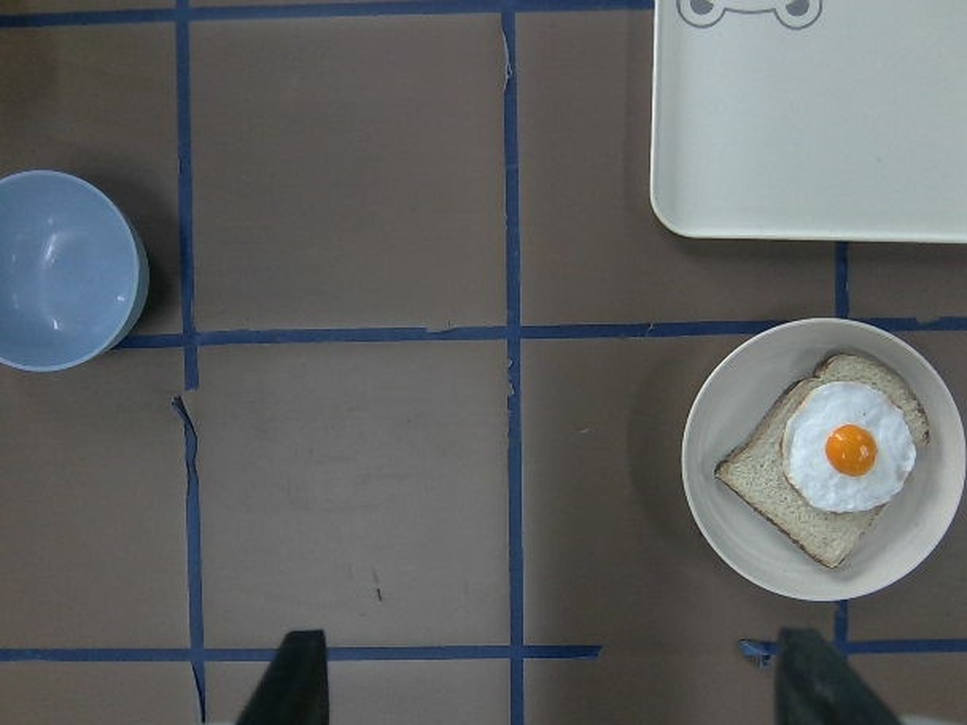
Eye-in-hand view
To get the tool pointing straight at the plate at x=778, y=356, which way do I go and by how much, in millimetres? Shift it 193 mm right and 35 mm up.
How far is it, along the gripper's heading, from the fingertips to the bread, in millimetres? 354 mm forward.
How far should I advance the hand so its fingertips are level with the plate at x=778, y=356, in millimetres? Roughly 375 mm.
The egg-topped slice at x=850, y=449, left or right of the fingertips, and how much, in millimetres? 234 mm right, roughly.
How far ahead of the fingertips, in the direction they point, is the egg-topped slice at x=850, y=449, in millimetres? 349 mm ahead.
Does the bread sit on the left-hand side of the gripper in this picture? no
